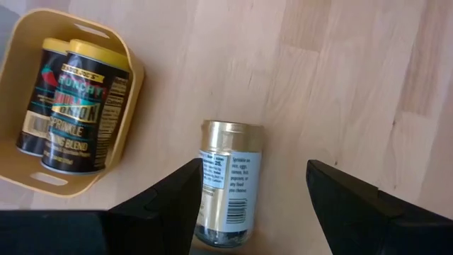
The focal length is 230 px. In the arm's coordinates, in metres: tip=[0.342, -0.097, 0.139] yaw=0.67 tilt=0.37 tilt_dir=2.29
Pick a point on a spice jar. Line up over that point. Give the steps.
Spice jar: pixel (230, 180)
Where the gripper would land: (242, 154)
Gap right in the image ~ -0.010 m
Gap up in the image ~ -0.023 m
Image right, in the arm's axes = (cos(yaw), sin(yaw)) = (cos(0.67), sin(0.67)) = (0.784, 0.621)
Image up, in the arm's axes = (-sin(yaw), cos(yaw)) = (-0.621, 0.784)
Move = gap right * image right + gap up * image up = -0.010 * (0.784, 0.621) + (-0.023) * (-0.621, 0.784) = (0.006, -0.024) m
New position = tip + move = (0.342, -0.097) + (0.006, -0.024) = (0.348, -0.121) m
Distance to move = sqrt(0.006**2 + (-0.024)**2) = 0.025 m
Lined up to begin with (within 0.02 m)? 0.025 >= 0.02, so no
